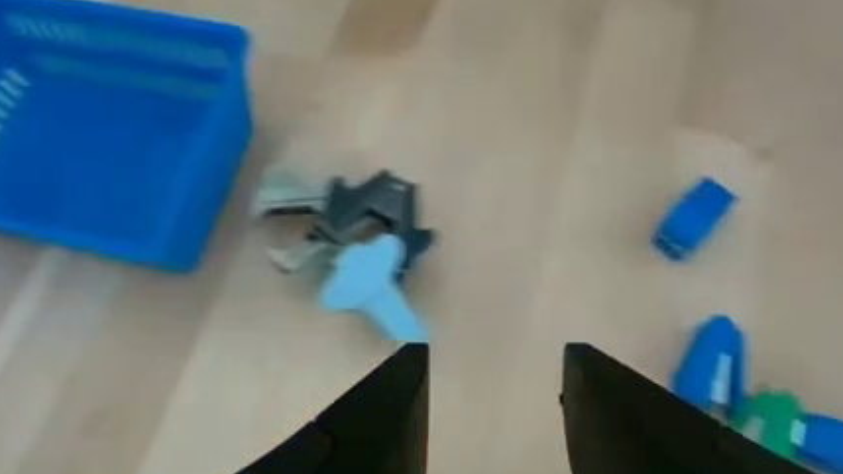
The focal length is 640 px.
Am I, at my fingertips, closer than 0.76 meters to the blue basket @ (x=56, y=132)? Yes
